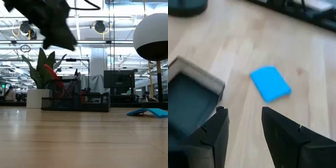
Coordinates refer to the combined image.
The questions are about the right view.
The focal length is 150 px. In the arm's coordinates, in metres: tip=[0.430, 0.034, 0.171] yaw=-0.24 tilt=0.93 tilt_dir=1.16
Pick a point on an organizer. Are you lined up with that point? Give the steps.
Organizer: at (180, 100)
Going straight down, the gripper lands at: (214, 151)
Error right in the image ≈ -0.070 m
Error up in the image ≈ 0.087 m
Image right, in the arm's axes = (cos(yaw), sin(yaw)) = (cos(-0.24), sin(-0.24)) = (0.971, -0.238)
Image up, in the arm's axes = (-sin(yaw), cos(yaw)) = (0.238, 0.971)
Move = error right × image right + error up × image up = -0.070 × (0.971, -0.238) + 0.087 × (0.238, 0.971) = (-0.047, 0.101) m
Target = tip + move = (0.430, 0.034) + (-0.047, 0.101) = (0.383, 0.135) m
Length of the move = √((-0.047)² + 0.101²) = 0.111 m
Lined up (within 0.02 m)? 0.111 ≥ 0.02, so no
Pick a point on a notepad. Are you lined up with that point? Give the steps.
Notepad: at (269, 83)
Going straight down, the gripper lands at: (214, 151)
Error right in the image ≈ 0.114 m
Error up in the image ≈ 0.142 m
Image right, in the arm's axes = (cos(yaw), sin(yaw)) = (cos(-0.24), sin(-0.24)) = (0.971, -0.238)
Image up, in the arm's axes = (-sin(yaw), cos(yaw)) = (0.238, 0.971)
Move = error right × image right + error up × image up = 0.114 × (0.971, -0.238) + 0.142 × (0.238, 0.971) = (0.144, 0.111) m
Target = tip + move = (0.430, 0.034) + (0.144, 0.111) = (0.574, 0.145) m
Length of the move = √(0.144² + 0.111²) = 0.182 m
Lined up (within 0.02 m)? 0.182 ≥ 0.02, so no
